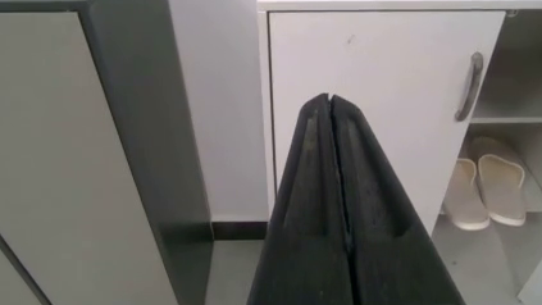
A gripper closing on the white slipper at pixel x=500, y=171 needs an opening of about 8.5 centimeters.
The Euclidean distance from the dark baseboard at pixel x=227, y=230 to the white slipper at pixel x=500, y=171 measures 65.2 centimeters.
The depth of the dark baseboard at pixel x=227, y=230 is 108.6 centimeters.
